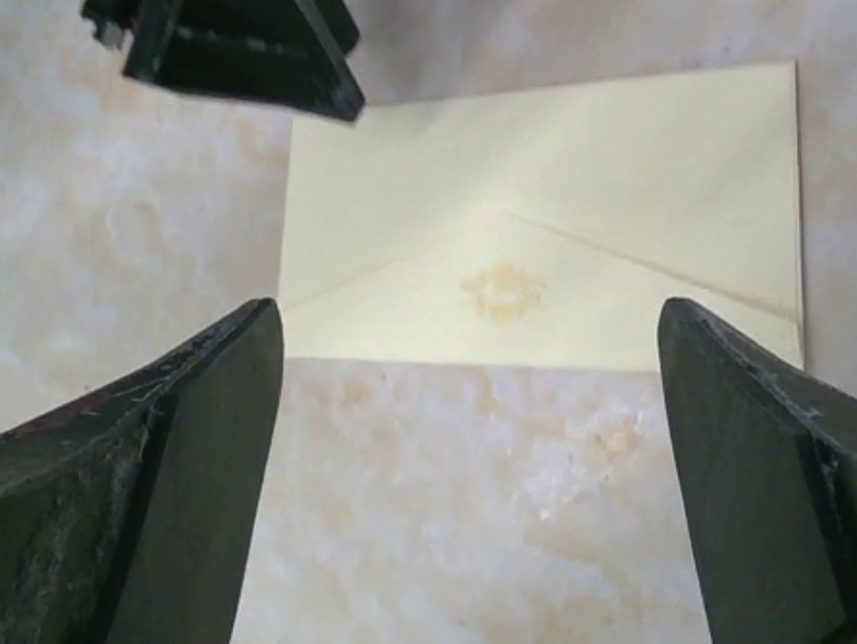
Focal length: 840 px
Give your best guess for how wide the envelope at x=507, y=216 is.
Just about 108mm.
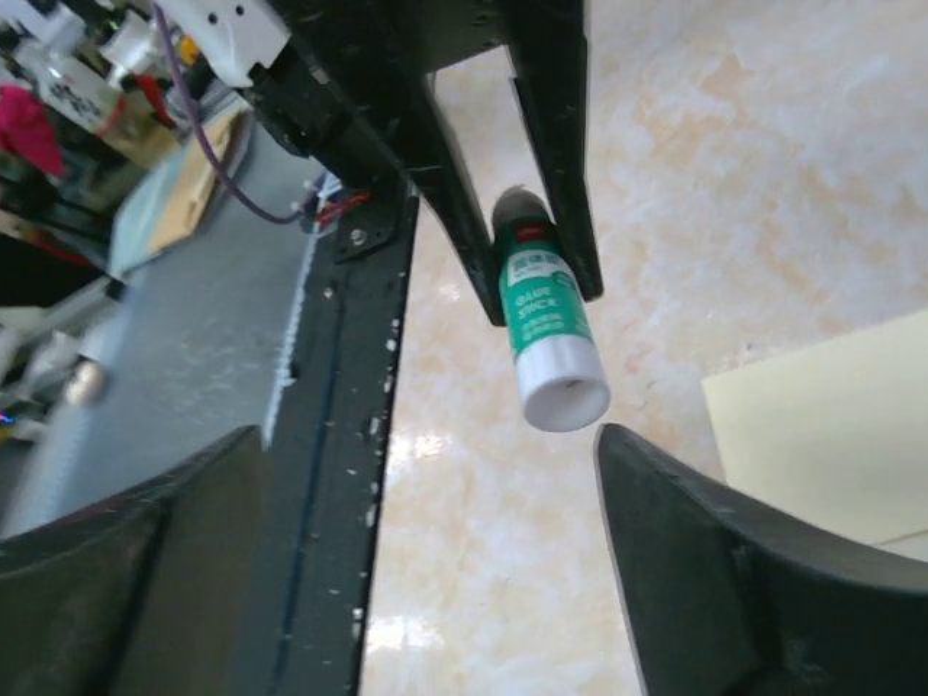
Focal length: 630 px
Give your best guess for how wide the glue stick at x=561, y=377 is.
Just about 18mm.
